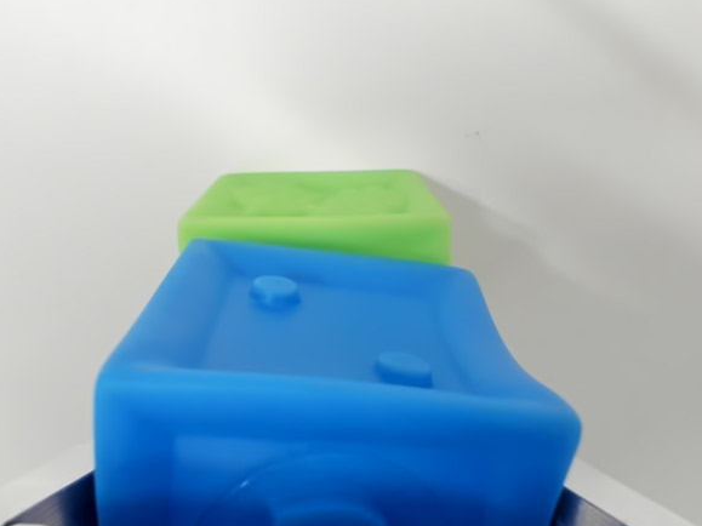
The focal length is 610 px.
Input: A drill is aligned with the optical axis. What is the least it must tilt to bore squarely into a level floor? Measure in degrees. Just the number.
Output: 17
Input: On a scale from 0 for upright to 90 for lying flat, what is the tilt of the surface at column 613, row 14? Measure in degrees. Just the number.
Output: 90
